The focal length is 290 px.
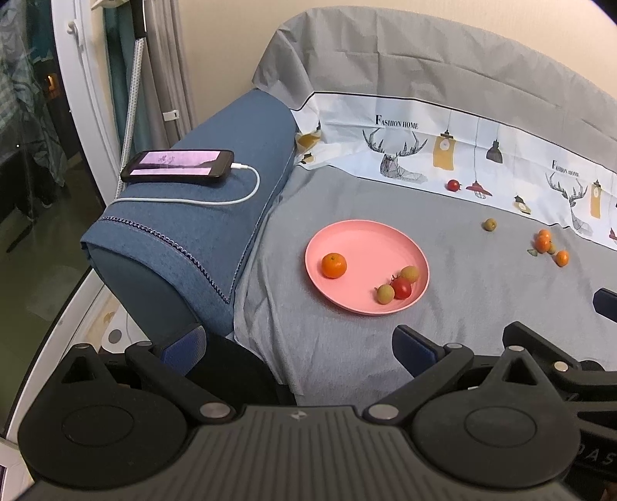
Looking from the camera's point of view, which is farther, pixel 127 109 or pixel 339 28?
pixel 127 109

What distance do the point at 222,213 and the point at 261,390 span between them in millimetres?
228

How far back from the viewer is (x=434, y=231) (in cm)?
52.6

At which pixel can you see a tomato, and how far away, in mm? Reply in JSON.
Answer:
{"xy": [402, 287], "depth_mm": 400}

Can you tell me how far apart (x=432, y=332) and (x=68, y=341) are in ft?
3.717

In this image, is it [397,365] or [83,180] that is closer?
[397,365]

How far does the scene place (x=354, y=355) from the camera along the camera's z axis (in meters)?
0.353

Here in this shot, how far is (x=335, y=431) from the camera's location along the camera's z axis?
0.053 m

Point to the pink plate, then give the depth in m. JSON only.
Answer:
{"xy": [359, 239], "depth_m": 0.492}

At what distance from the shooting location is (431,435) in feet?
0.159

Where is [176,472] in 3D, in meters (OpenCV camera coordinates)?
(-0.023, 0.040, 0.038)

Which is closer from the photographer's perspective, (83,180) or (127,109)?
(127,109)

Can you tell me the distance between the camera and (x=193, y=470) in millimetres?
39

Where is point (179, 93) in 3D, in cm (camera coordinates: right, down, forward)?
(-44.7, -60.2, 86.0)

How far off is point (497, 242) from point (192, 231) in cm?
57.4

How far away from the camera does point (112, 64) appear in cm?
59.3

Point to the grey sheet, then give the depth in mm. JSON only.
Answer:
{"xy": [482, 293], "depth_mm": 414}

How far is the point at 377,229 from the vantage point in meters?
0.500

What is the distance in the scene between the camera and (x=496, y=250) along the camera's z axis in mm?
487

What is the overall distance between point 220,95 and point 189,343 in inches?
42.71
